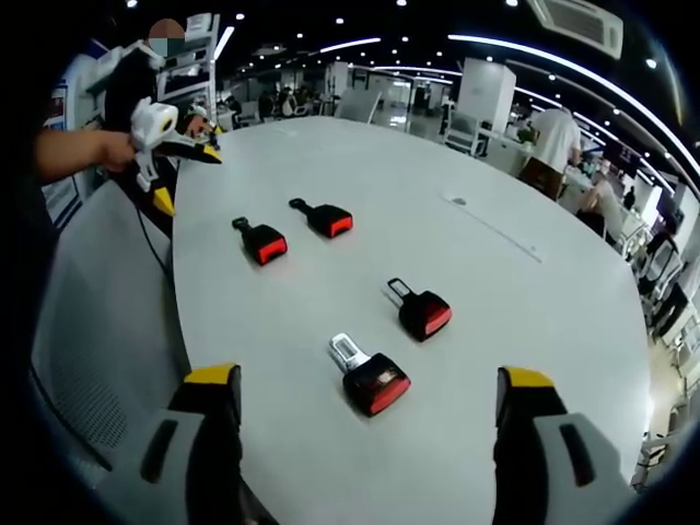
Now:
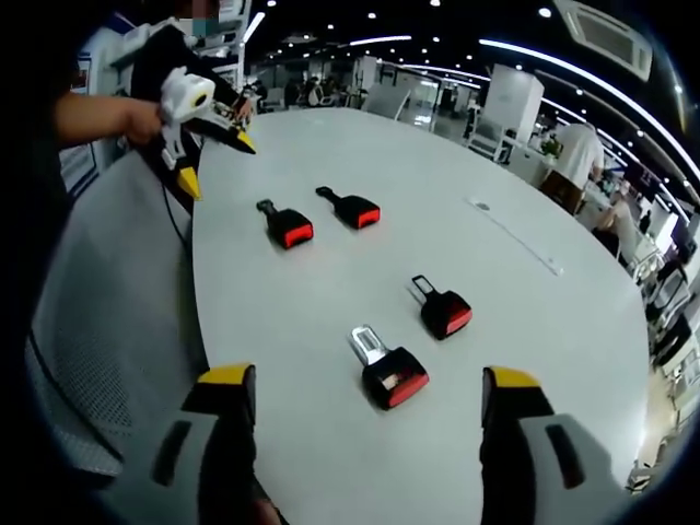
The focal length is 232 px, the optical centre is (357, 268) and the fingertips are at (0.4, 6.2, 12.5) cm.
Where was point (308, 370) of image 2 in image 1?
[290, 381]
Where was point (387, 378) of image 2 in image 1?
[368, 385]
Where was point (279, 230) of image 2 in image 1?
[254, 246]
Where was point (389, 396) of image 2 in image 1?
[371, 402]
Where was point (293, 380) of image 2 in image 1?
[277, 391]
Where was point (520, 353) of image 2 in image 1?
[506, 347]
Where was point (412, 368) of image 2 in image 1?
[392, 373]
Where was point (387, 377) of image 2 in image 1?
[368, 384]
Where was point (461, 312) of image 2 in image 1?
[439, 311]
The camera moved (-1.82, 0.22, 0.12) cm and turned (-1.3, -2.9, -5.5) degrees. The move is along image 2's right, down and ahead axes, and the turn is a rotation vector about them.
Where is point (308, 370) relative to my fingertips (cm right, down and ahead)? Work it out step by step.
Match in image 1: (290, 381)
Lens distortion: too large to triangulate
Depth by eye ≈ 20.5 cm
Right of the camera ≈ -4.7 cm
Down from the camera ≈ 9.8 cm
From the fingertips = (right, down, depth) - fingertips = (-4.7, 9.8, 20.5) - (0.4, 6.2, 12.5) = (-5.1, 3.6, 8.0) cm
Between the fingers? no
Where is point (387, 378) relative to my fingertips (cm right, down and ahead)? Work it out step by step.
Match in image 1: (368, 385)
Lens distortion: too large to triangulate
Depth by eye ≈ 18.1 cm
Right of the camera ≈ 2.6 cm
Down from the camera ≈ 9.4 cm
From the fingertips = (right, down, depth) - fingertips = (2.6, 9.4, 18.1) - (0.4, 6.2, 12.5) = (2.2, 3.2, 5.6) cm
Between the fingers? no
